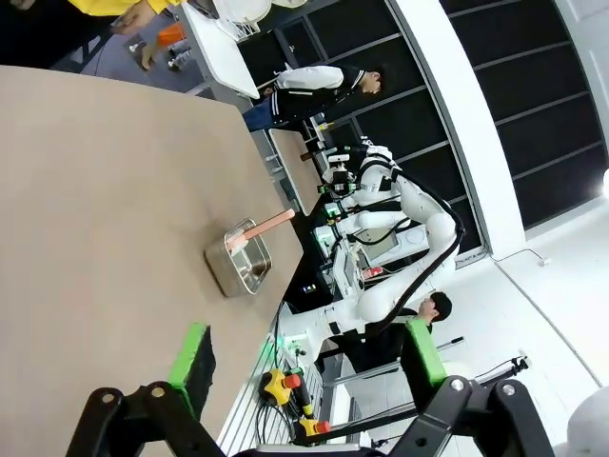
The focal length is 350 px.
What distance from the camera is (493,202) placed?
396.7 cm

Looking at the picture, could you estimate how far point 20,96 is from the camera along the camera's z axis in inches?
11.88

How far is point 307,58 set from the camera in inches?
156.58

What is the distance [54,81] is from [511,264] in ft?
14.738

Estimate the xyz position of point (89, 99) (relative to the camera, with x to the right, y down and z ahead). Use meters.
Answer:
(-0.331, -0.208, 0.437)

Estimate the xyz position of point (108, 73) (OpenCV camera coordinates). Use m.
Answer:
(-1.227, -1.002, 1.767)

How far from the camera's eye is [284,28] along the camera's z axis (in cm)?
386.7

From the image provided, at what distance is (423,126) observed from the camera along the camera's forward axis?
158.25 inches

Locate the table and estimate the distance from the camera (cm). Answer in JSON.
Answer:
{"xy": [94, 190], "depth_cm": 40.4}

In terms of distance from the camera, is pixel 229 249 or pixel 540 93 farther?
pixel 540 93

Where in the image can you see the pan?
(243, 269)

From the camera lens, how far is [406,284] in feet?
3.385

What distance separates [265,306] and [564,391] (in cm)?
250.6

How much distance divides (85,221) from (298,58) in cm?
424.0

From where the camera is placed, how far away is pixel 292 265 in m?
1.090

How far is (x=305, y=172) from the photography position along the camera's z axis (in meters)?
2.511

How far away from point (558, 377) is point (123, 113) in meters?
3.038

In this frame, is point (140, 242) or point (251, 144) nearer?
point (140, 242)
